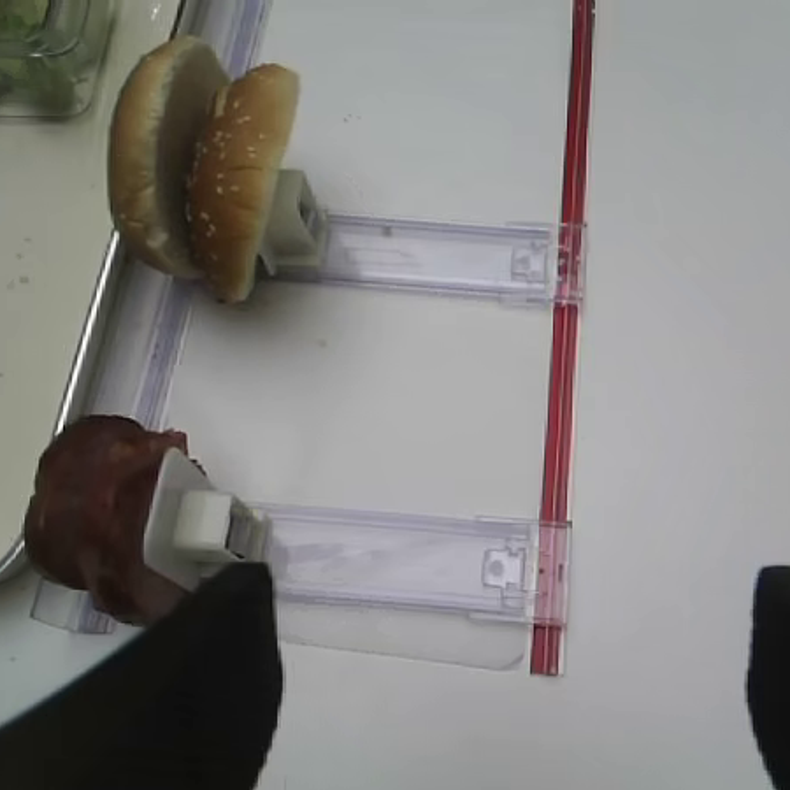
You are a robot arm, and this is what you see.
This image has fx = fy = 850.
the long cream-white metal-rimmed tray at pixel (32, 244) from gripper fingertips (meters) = 0.342
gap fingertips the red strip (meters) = 0.243
